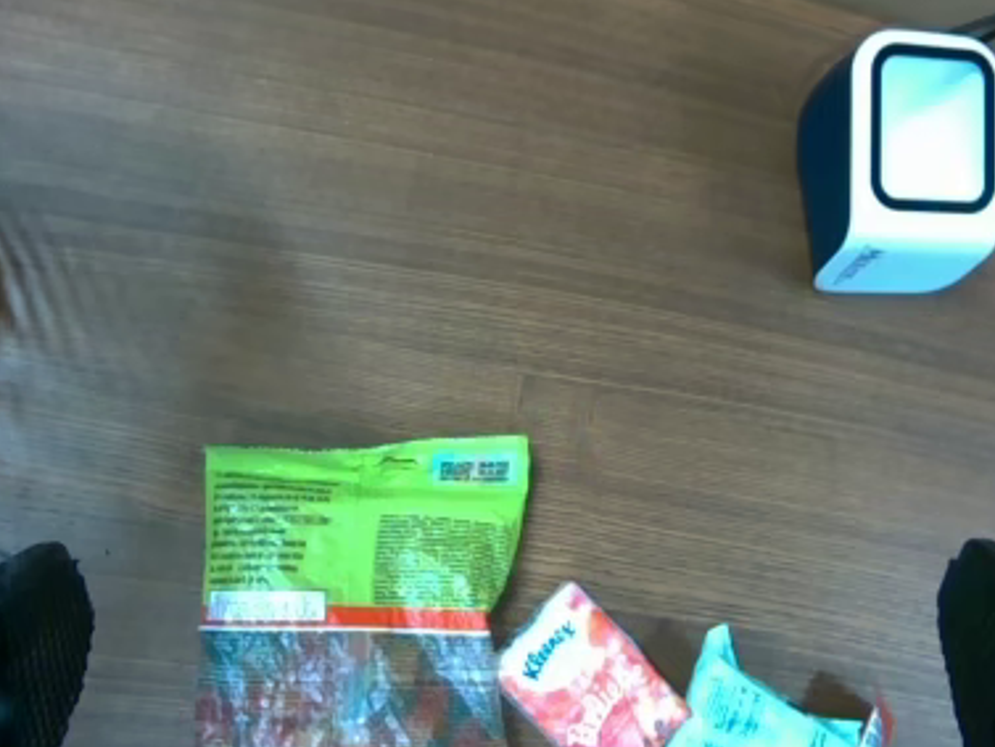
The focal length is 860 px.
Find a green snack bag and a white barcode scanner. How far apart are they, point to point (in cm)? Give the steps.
Green snack bag: pixel (362, 537), depth ≈ 36.3 cm
White barcode scanner: pixel (901, 122), depth ≈ 42.9 cm
Gap in the image plane ≈ 32.0 cm
Depth gap = 42.9 - 36.3 = 6.6 cm
Distance = √(gap in the image plane² + depth gap²) = √(32.0² + 6.6²) = 32.7 cm
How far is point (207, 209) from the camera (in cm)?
42.8
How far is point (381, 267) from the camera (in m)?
0.435
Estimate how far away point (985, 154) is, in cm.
43.8
